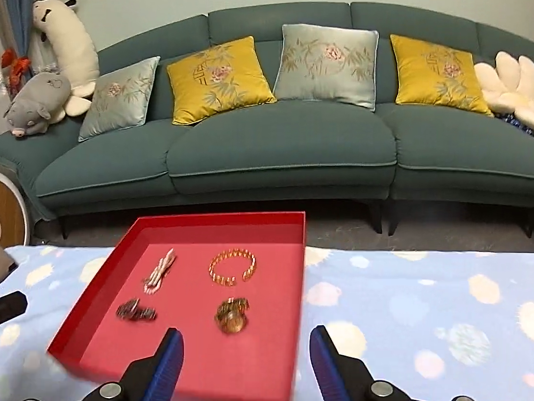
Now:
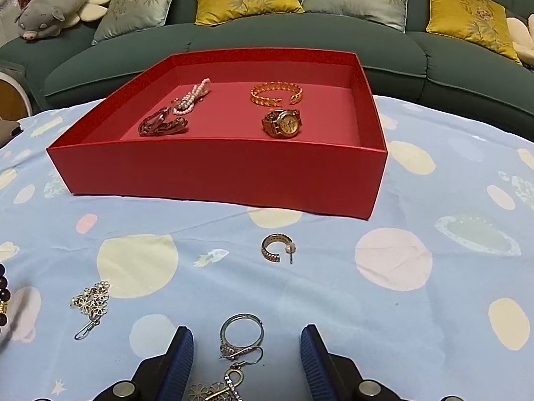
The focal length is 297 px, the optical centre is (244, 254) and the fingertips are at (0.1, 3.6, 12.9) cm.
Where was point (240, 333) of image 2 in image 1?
out of view
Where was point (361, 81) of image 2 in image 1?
[303, 249]
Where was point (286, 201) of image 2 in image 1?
out of view
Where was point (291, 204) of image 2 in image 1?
out of view
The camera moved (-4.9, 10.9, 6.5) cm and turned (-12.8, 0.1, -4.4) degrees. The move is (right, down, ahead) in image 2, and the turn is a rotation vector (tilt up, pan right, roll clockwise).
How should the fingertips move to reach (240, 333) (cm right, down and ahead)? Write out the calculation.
Match in image 1: out of view, so can't triangulate
Estimated depth ~ 13.4 cm
Right of the camera = (x - centre x) * depth / focal length = (240 - 244) * 13.4 / 297 = -0.2 cm
Down from the camera = (y - centre y) * depth / focal length = (333 - 254) * 13.4 / 297 = 3.6 cm
Offset = (right, down, depth) - fingertips = (-0.2, 3.6, 13.4) - (0.1, 3.6, 12.9) = (-0.3, 0.0, 0.5) cm
Would closing now pinch that exact spot? yes
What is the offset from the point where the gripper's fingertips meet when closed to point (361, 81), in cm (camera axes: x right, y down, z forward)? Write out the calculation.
Match in image 1: (303, 249)
Lens distortion: too large to triangulate
Estimated depth ~ 22.3 cm
Right of the camera ~ 10.7 cm
Down from the camera ~ -15.9 cm
Offset = (right, down, depth) - fingertips = (10.7, -15.9, 22.3) - (0.1, 3.6, 12.9) = (10.6, -19.5, 9.4) cm
Would closing now pinch that exact spot? no
